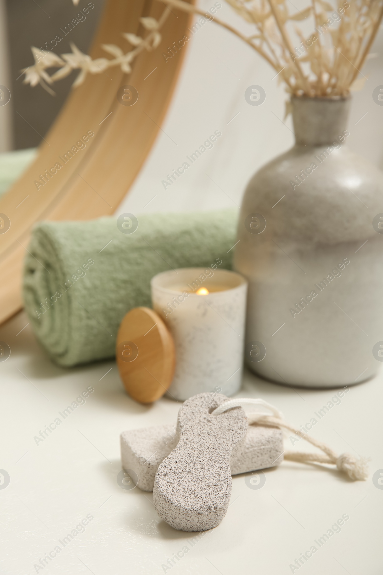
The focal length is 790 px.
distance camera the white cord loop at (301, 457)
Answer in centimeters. 50.0 centimeters
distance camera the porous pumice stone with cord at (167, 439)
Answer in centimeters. 49.5 centimeters
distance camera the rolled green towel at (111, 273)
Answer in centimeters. 60.2 centimeters
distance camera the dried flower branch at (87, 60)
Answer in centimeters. 55.4 centimeters
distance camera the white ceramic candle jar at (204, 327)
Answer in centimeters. 55.8 centimeters
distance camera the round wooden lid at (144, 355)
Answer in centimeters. 56.2 centimeters
